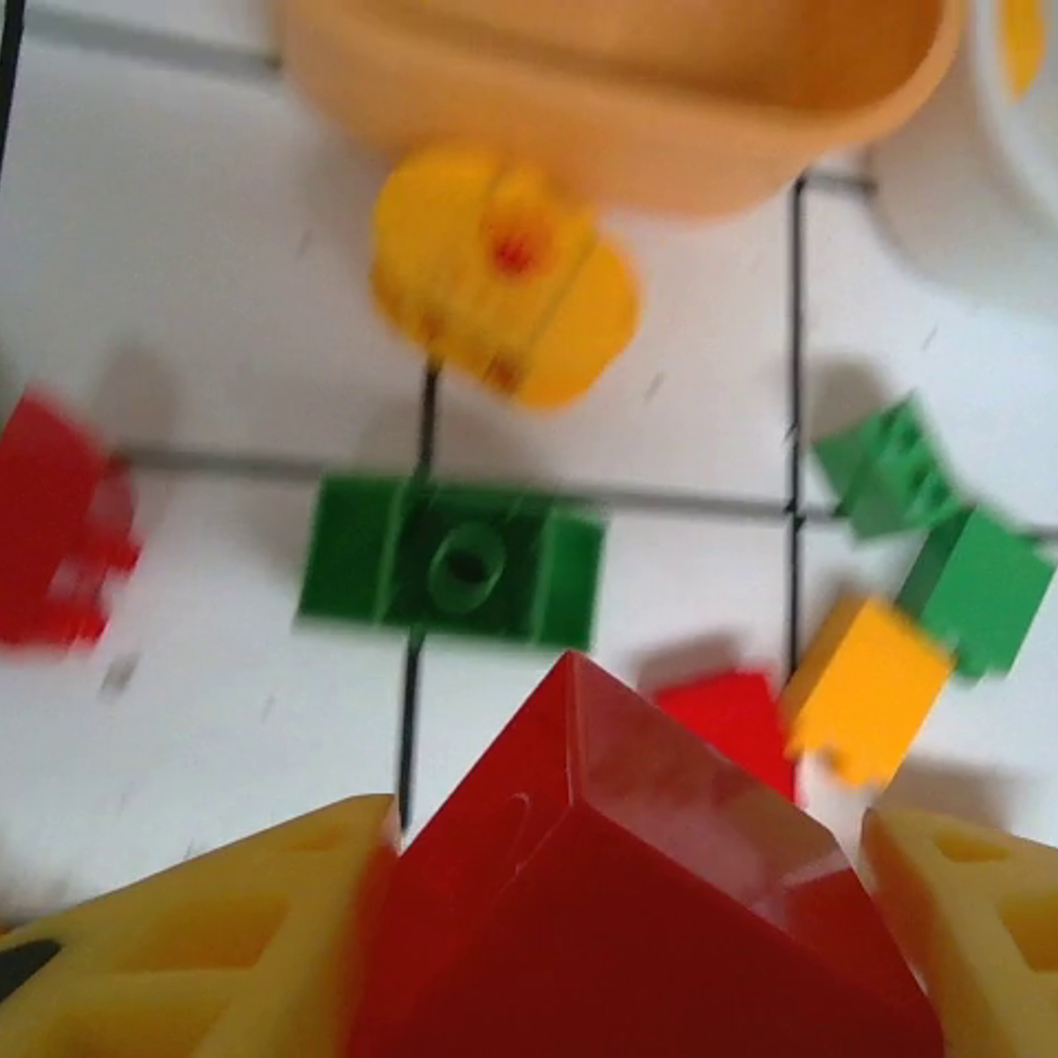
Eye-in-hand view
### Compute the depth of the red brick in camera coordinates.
approx. 6.7 centimeters

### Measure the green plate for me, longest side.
approx. 5.9 centimeters

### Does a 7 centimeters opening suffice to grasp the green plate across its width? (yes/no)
yes

